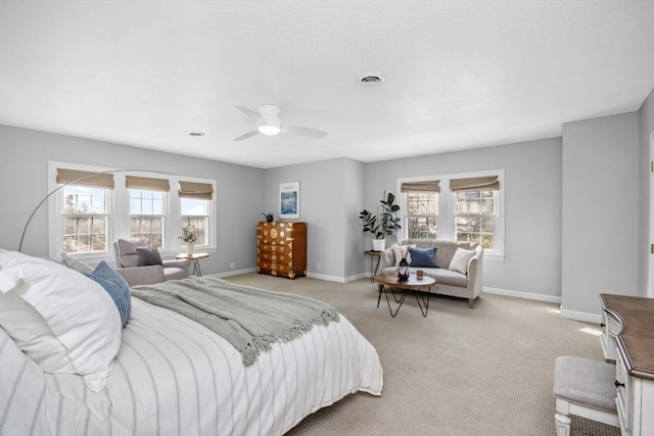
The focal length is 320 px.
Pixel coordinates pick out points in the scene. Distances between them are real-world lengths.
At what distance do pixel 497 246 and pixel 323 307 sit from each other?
4.26m

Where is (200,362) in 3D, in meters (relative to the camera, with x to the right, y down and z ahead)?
(-0.57, 0.65, 1.46)

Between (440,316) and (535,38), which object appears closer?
(535,38)

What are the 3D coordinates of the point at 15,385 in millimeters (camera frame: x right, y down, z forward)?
(-986, 531, 1026)

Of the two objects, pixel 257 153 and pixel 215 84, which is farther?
pixel 257 153

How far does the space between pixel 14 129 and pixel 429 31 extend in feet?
17.2

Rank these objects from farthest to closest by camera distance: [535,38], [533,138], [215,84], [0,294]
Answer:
[533,138] → [215,84] → [535,38] → [0,294]

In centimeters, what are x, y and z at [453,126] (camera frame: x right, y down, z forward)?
(163, -119, 418)

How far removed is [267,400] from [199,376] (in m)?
0.40

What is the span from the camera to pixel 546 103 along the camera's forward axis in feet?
11.0

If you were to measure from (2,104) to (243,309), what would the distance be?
3661mm

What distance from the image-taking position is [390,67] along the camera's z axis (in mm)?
2555

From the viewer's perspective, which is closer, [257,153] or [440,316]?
[440,316]

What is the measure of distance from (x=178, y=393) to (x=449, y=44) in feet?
8.39

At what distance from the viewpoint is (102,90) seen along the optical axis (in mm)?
3004

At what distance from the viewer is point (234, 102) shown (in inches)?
129

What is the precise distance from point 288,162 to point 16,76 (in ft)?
14.7

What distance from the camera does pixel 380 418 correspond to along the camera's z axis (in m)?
2.07

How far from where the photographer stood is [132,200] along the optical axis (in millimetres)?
5504

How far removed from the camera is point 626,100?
3.31 metres

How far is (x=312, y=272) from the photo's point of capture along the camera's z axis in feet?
22.4

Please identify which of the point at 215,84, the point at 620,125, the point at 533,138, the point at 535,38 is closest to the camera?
the point at 535,38

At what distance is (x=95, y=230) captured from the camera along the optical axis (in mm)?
5082
